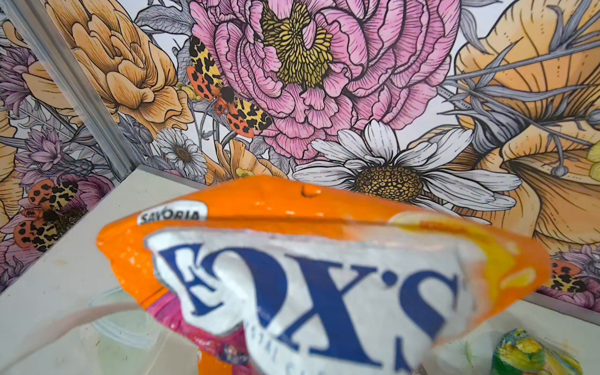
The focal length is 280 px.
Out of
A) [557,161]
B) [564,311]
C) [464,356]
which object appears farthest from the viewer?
[564,311]

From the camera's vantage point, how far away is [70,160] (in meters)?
0.620

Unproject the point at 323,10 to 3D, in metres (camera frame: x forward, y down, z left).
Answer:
(0.332, -0.181, -0.026)

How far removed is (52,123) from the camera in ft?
1.900

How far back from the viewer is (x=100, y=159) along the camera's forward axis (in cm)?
67.9

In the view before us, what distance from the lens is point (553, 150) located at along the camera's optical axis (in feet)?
1.023

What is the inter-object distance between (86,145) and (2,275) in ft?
0.950

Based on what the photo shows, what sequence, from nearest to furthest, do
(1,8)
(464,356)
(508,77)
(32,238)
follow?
(508,77), (464,356), (1,8), (32,238)

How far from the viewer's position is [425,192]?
1.372ft

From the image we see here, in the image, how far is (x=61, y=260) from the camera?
527 mm

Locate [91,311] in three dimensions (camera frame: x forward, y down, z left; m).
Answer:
(0.454, 0.198, 0.356)

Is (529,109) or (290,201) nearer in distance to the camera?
(290,201)

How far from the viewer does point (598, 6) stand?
0.240 meters

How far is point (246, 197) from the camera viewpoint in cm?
8.0

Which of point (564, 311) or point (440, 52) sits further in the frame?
point (564, 311)

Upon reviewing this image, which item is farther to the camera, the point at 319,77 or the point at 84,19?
the point at 84,19

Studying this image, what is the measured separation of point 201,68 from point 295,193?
0.439 m

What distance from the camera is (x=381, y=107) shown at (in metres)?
0.367

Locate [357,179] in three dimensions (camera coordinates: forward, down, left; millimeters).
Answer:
(460, -8, -96)

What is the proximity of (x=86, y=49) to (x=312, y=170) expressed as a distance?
46.1cm

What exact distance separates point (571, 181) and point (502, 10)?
0.206 meters

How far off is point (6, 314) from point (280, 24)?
62.5cm

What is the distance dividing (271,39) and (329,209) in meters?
0.354
